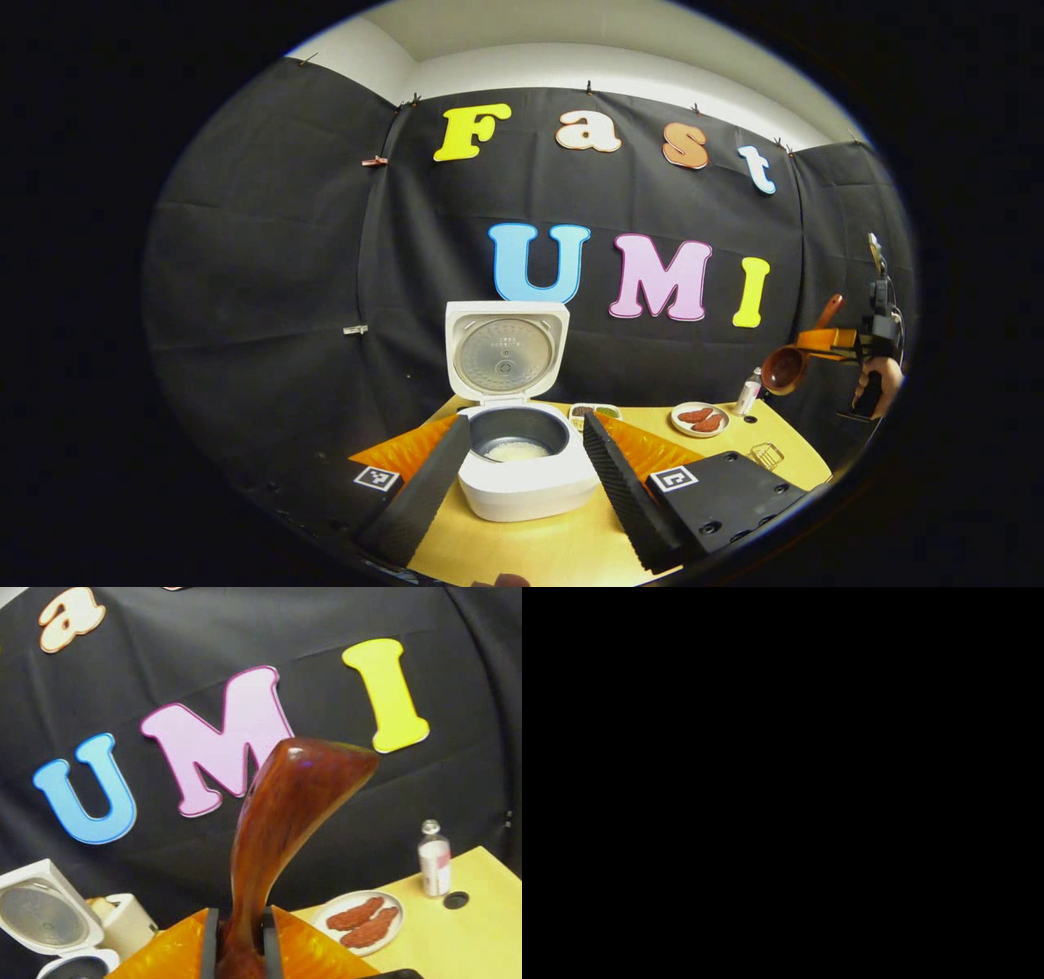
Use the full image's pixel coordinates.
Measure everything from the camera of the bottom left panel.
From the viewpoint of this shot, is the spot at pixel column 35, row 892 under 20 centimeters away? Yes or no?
no
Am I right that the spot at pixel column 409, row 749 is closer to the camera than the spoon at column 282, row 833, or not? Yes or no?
no
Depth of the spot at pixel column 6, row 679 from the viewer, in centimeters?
I'd estimate 63.7 centimeters.
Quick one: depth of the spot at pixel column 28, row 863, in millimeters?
729 millimeters or so.
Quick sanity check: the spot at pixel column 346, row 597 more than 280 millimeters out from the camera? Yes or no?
yes
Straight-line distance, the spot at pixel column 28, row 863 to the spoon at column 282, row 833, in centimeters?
104.1 centimeters
